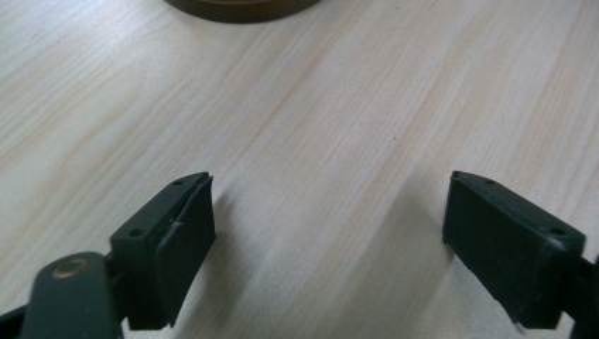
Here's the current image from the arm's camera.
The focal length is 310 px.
what's the gap in depth from the spot at (202, 160) to the spot at (359, 17)
Tell me briefly.
=> 27 millimeters behind.
what's the gap in depth from the spot at (502, 198) to the spot at (6, 228)
Tell me briefly.
=> 33 millimeters behind.
what's the gap in depth from the spot at (401, 300) to the spot at (69, 123)
Tell me briefly.
=> 22 millimeters behind.
Along the viewing direction, how far away is the spot at (137, 116)? Tell me briefly.
=> 123 millimeters.
Could you work out the distance between the spot at (69, 123) and the spot at (502, 198)? Tell me briefly.
=> Roughly 151 millimeters in a straight line.
